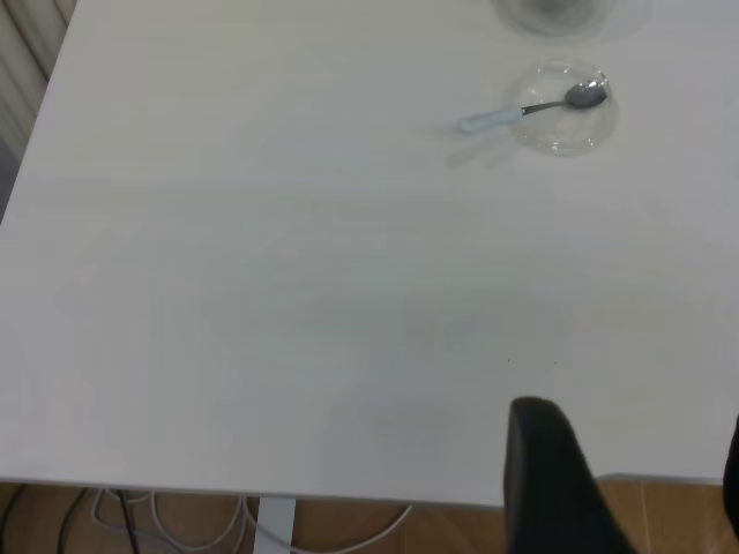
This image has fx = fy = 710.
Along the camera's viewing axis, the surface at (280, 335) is 494 millimetres out.
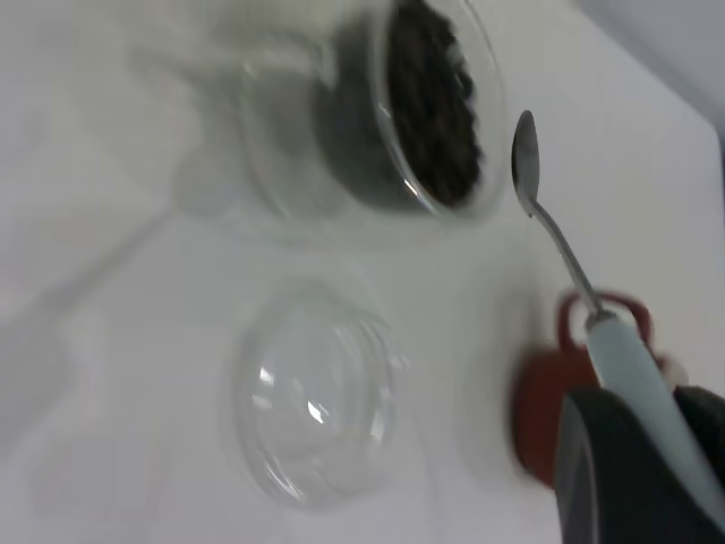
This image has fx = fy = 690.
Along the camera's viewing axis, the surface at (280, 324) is 290 millimetres out.
